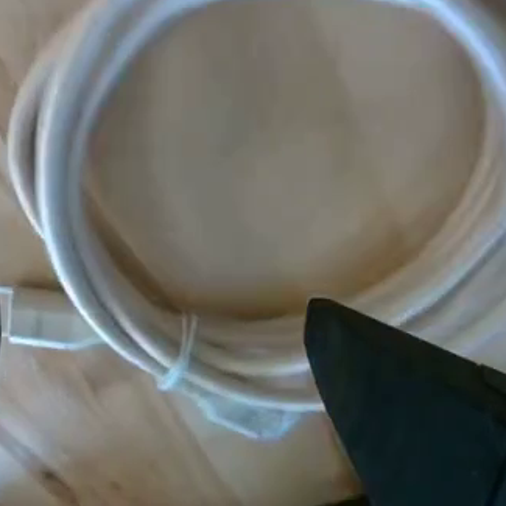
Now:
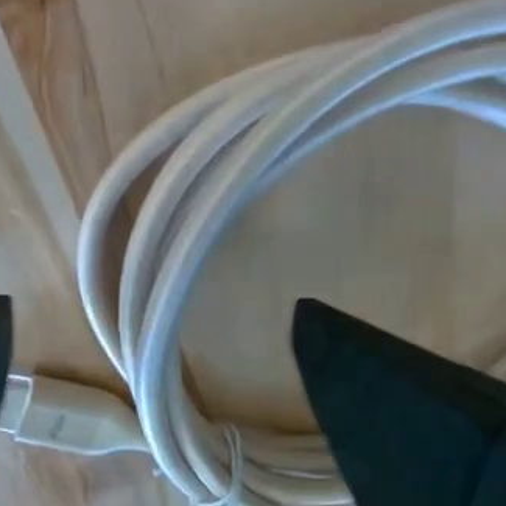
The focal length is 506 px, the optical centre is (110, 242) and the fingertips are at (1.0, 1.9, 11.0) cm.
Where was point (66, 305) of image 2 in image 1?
[22, 226]
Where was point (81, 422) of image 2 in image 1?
[57, 319]
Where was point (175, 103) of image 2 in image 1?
[49, 37]
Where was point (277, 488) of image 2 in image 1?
[234, 361]
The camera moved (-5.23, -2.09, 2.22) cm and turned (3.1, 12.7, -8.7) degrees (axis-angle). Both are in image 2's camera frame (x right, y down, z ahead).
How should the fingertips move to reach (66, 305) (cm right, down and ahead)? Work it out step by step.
Same point in image 1: (22, 226)
Lens distortion: small
With the camera's turn undone = (22, 226) rotated by (-3.1, -12.7, 8.7) degrees = (-98, 230)
Shift in x = -98 − 66 = -164 px
Pixels from centre = -98 − 110 = -208 px
Depth = (focal length × move right − pixels from centre × move ahead) ÷ shift = (506 × (-5.23) − (-208) × 2.22) ÷ (-164) = (-2646.38 − (-461.76)) ÷ (-164) = -2184.62 ÷ (-164) = 13.3 cm
Right of the camera = (x − centre x) × depth ÷ focal length = (66 − 110) × 13.3 ÷ 506 = -1.2 cm
Down from the camera = (y − centre y) × depth ÷ focal length = (305 − 242) × 13.3 ÷ 506 = 1.7 cm
From the fingertips = (right, down, depth) − fingertips = (-1.2, 1.7, 13.3) − (1.0, 1.9, 11.0) = (-2.2, -0.2, 2.3) cm
Between the fingers? no
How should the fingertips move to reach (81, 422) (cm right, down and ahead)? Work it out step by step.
Same point in image 1: (57, 319)
Lens distortion: small
With the camera's turn undone = (57, 319) rotated by (-3.1, -12.7, 8.7) degrees = (-76, 334)
Shift in x = -76 − 81 = -157 px
Pixels from centre = -76 − 110 = -186 px
Depth = (focal length × move right − pixels from centre × move ahead) ÷ shift = (506 × (-5.23) − (-186) × 2.22) ÷ (-157) = (-2646.38 − (-412.92)) ÷ (-157) = -2233.46 ÷ (-157) = 14.2 cm
Right of the camera = (x − centre x) × depth ÷ focal length = (81 − 110) × 14.2 ÷ 506 = -0.8 cm
Down from the camera = (y − centre y) × depth ÷ focal length = (422 − 242) × 14.2 ÷ 506 = 5.1 cm
From the fingertips = (right, down, depth) − fingertips = (-0.8, 5.1, 14.2) − (1.0, 1.9, 11.0) = (-1.8, 3.2, 3.2) cm
Between the fingers? no
